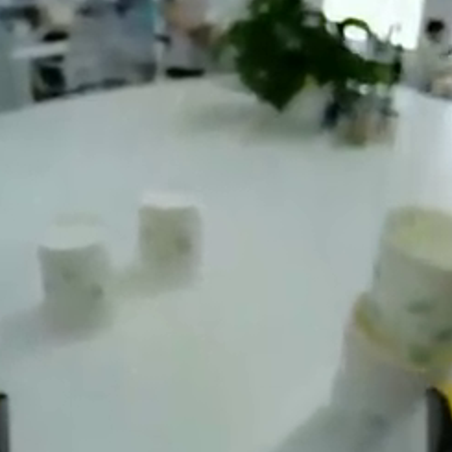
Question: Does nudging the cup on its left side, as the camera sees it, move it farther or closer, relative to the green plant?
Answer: closer

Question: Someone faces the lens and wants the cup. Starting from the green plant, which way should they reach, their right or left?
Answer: right

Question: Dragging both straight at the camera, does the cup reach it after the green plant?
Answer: no

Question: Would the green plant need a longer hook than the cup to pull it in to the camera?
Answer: yes

